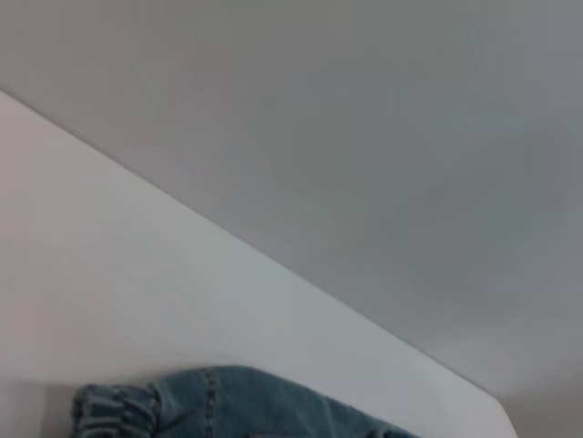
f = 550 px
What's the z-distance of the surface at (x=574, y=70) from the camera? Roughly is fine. 403 millimeters
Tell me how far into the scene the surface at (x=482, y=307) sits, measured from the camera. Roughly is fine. 648 millimeters
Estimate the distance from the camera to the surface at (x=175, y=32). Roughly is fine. 317 millimeters
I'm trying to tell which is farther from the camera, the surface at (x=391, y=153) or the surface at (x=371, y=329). The surface at (x=371, y=329)
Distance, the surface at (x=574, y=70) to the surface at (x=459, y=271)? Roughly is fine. 235 millimeters
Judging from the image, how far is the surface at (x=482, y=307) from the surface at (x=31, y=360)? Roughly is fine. 528 millimeters
